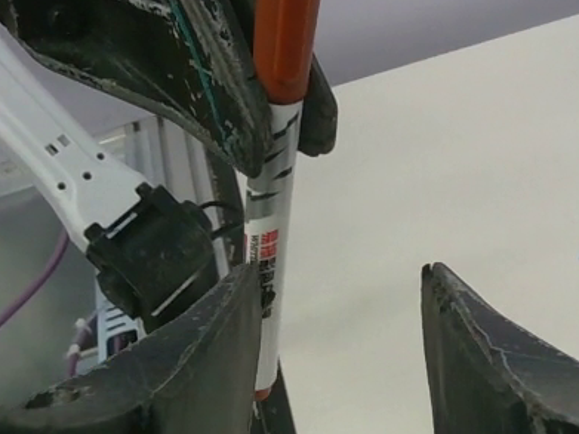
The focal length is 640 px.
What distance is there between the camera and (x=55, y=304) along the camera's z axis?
0.638 metres

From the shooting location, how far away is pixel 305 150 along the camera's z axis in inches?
5.26

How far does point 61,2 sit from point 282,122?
69mm

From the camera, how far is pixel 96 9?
15.2 centimetres

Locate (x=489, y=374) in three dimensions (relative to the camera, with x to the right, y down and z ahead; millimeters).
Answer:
(26, 20, 81)

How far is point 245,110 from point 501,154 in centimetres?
55.9

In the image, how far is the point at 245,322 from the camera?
0.115m

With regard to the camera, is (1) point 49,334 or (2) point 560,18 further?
(2) point 560,18

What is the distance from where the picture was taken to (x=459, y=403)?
88 mm

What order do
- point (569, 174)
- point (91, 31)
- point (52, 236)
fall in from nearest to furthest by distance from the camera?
point (91, 31)
point (569, 174)
point (52, 236)

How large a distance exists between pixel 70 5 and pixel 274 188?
0.226ft

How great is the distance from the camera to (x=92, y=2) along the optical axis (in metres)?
0.152

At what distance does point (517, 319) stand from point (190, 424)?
0.480 meters

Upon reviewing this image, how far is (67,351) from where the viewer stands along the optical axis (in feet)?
1.961

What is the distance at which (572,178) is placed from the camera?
0.592m

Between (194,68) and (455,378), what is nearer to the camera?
(455,378)

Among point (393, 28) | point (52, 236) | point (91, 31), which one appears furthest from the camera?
point (393, 28)

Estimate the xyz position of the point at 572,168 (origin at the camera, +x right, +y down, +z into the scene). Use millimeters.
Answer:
(276, -48, 601)

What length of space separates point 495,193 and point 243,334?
53.1 centimetres

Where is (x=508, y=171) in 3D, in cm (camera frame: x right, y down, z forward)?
(21.8, -4.6, 61.6)

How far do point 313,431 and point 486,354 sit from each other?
1.413 ft

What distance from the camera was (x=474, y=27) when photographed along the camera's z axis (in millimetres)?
803

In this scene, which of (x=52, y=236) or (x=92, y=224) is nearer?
(x=92, y=224)
